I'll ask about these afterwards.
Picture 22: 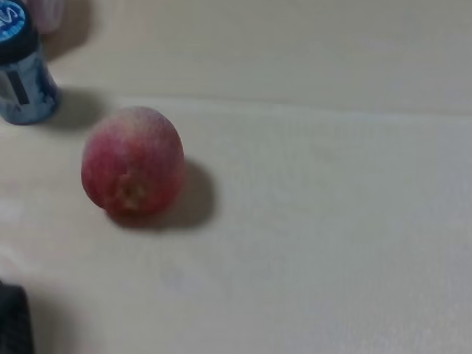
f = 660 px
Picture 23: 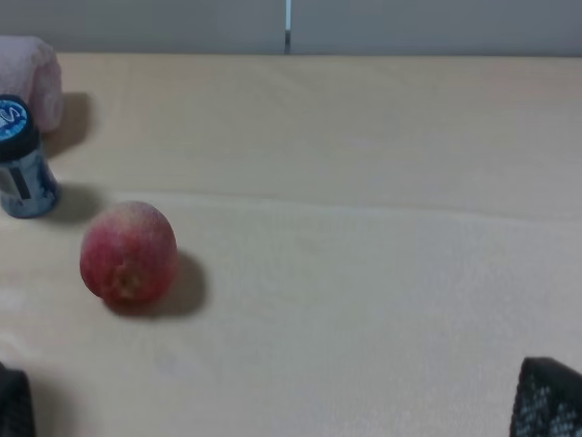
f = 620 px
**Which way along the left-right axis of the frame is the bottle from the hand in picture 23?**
left

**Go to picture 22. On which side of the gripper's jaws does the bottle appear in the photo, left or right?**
left

